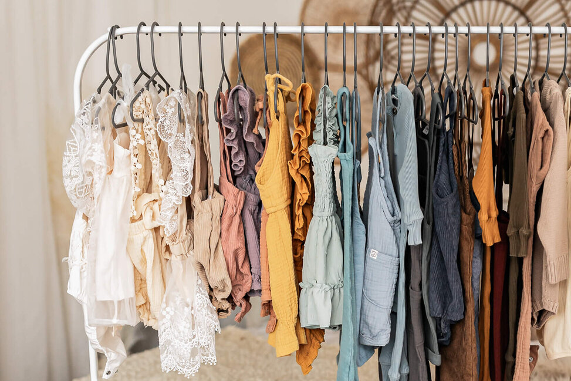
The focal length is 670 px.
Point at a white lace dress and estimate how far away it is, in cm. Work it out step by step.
Position in the image: (183, 278)
Endpoints: (175, 90), (188, 375)
Size in pixels = √((188 - 175)² + (375 - 90)²) = 285 px
Physical size ≈ 52.2 cm
Depth = focal length · physical size / size in pixels = 670 · 52.2 / 285 = 122.7 cm
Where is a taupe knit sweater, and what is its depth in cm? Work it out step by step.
Position in the image: (552, 215)
Endpoints: (539, 327), (556, 81)
Size in pixels = √((556 - 539)² + (327 - 81)²) = 247 px
Physical size ≈ 43.2 cm
Depth = focal length · physical size / size in pixels = 670 · 43.2 / 247 = 117.2 cm
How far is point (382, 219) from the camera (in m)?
1.172
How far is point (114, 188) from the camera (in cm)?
119.2
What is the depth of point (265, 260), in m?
1.218
